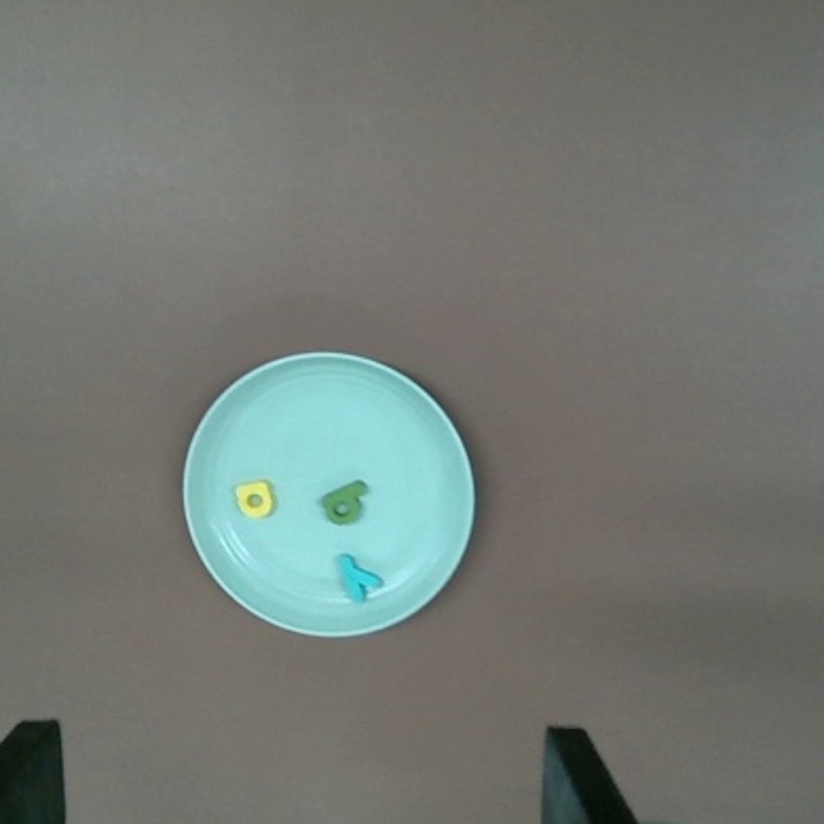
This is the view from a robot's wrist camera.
I need to know whether the blue plate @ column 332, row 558 is less than 20cm from the hand's fingertips. Return a boolean.

false

